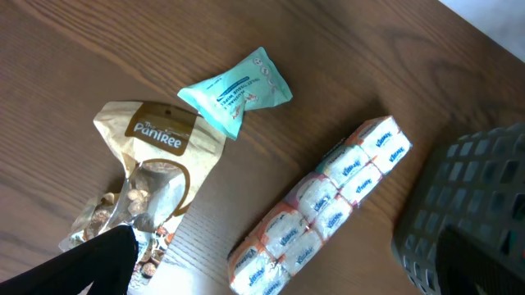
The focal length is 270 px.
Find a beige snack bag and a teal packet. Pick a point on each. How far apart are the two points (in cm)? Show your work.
Beige snack bag: pixel (165, 143), depth ≈ 31.0 cm
Teal packet: pixel (248, 88), depth ≈ 32.6 cm
Gap in the image plane ≈ 11.8 cm
Depth gap = 32.6 - 31.0 = 1.6 cm
Total distance = sqrt(gap in the image plane^2 + depth gap^2) = sqrt(11.8^2 + 1.6^2) = 11.9 cm
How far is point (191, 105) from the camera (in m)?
0.35
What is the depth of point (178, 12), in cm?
35.9
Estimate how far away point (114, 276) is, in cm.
8.4
